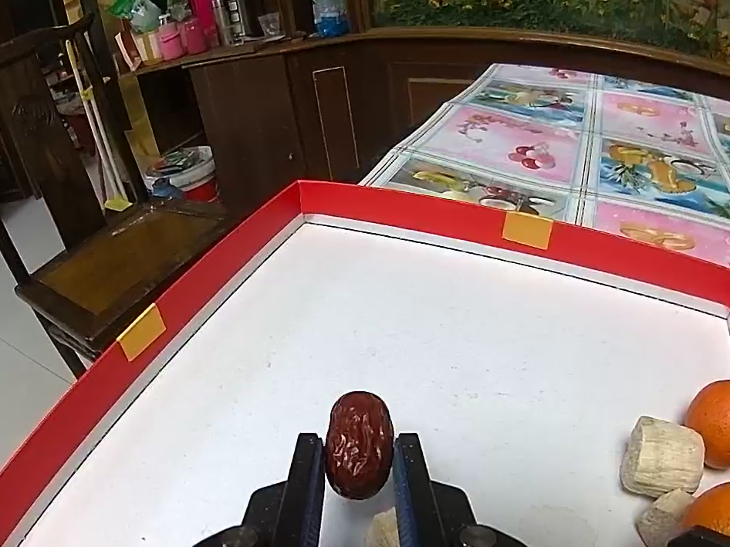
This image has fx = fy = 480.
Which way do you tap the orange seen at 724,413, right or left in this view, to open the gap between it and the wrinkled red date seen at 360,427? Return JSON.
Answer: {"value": "right"}
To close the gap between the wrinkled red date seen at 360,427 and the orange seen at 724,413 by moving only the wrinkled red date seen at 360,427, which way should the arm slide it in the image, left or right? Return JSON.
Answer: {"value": "right"}
